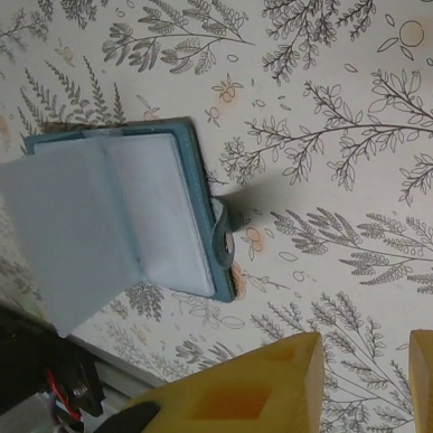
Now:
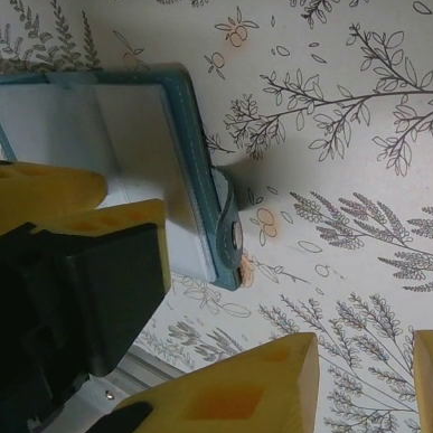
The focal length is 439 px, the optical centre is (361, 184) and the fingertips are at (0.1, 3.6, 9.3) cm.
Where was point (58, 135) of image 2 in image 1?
[89, 180]
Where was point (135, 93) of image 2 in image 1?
[152, 141]
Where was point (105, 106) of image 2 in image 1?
[128, 153]
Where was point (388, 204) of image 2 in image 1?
[342, 214]
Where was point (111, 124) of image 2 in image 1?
[132, 167]
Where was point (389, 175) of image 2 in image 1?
[341, 190]
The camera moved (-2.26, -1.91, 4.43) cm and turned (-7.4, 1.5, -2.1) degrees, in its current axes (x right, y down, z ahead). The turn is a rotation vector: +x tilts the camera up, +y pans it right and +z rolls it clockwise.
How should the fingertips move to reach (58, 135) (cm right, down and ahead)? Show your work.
Match in image 1: (89, 180)
Lens distortion: small
With the camera's turn undone = (89, 180) rotated by (7.4, -1.5, 2.1) degrees = (71, 112)
Shift in y = 112 - 135 = -23 px
Pixels from centre = 112 - 184 = -72 px
Depth = (focal length × move down - pixels from centre × move ahead) / shift = (439 × (-1.91) - (-72) × 4.43) / (-23) = (-838.49 - (-318.96)) / (-23) = -519.53 / (-23) = 22.6 cm
Right of the camera ≈ -15.8 cm
Down from the camera ≈ -2.5 cm
Offset = (right, down, depth) - fingertips = (-15.8, -2.5, 22.6) - (0.1, 3.6, 9.3) = (-15.9, -6.1, 13.3) cm
Between the fingers? no
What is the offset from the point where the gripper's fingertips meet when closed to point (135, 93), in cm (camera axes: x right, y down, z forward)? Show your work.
Match in image 1: (152, 141)
Lens distortion: small
With the camera's turn undone = (152, 141) rotated by (7.4, -1.5, 2.1) degrees = (136, 74)
Shift in y = 74 - 93 = -19 px
Pixels from centre = 74 - 184 = -110 px
Depth = (focal length × move down - pixels from centre × move ahead) / shift = (439 × (-1.91) - (-110) × 4.43) / (-19) = (-838.49 - (-487.3)) / (-19) = -351.19 / (-19) = 18.5 cm
Right of the camera = (x - centre x) × depth / focal length = (135 - 361) × 18.5 / 439 = -9.5 cm
Down from the camera = (y - centre y) × depth / focal length = (93 - 184) × 18.5 / 439 = -3.8 cm
Offset = (right, down, depth) - fingertips = (-9.5, -3.8, 18.5) - (0.1, 3.6, 9.3) = (-9.6, -7.4, 9.2) cm
Between the fingers? no
